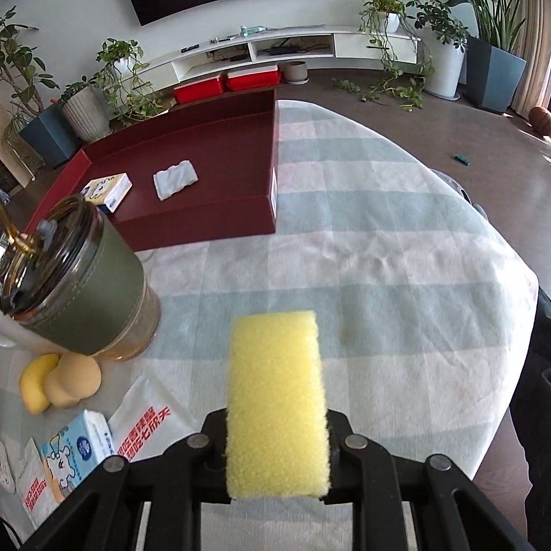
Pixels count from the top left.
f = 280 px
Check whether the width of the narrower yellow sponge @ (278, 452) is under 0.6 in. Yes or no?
no
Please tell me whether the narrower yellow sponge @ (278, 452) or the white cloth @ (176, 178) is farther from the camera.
the white cloth
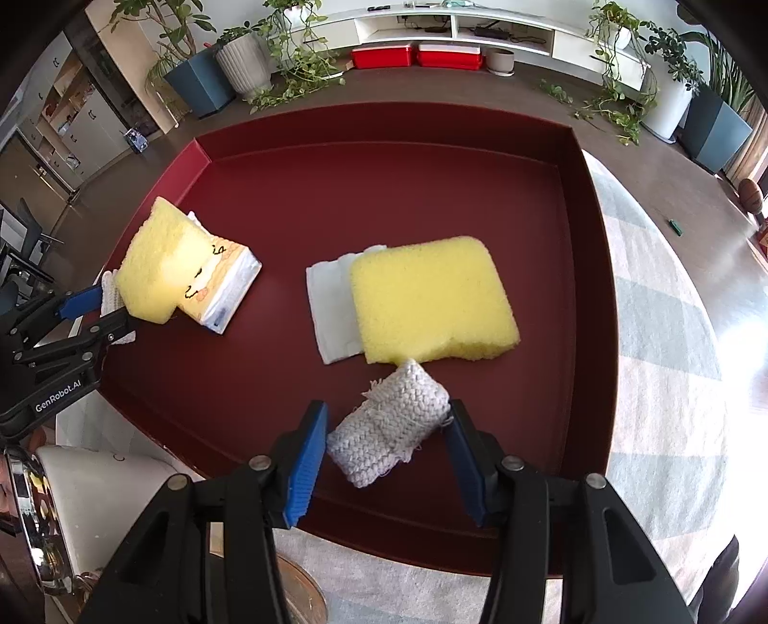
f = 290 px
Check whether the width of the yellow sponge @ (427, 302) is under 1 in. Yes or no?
no
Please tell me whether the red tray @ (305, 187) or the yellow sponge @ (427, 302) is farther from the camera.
the red tray
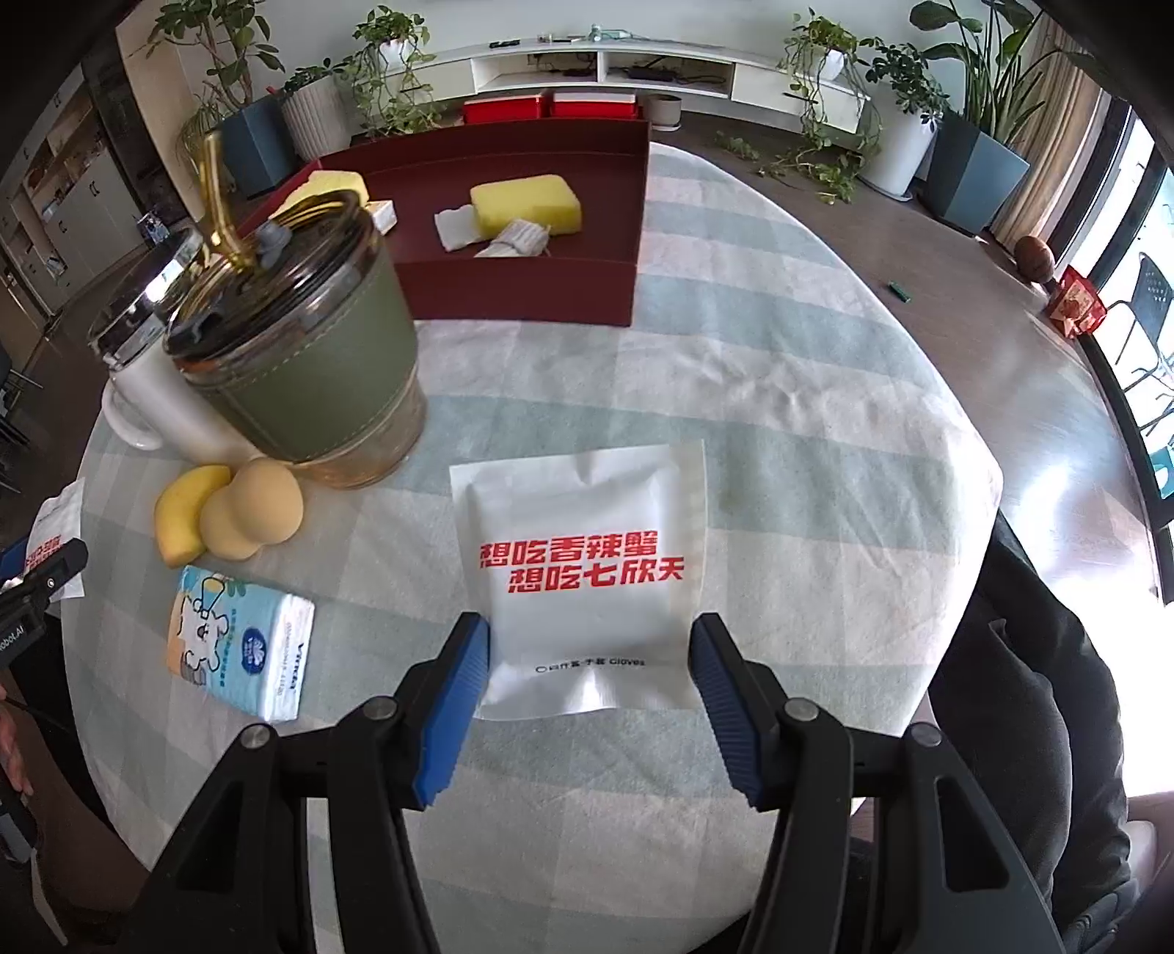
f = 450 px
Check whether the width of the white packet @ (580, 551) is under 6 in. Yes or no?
yes
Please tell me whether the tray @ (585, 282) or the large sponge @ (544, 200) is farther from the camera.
the large sponge
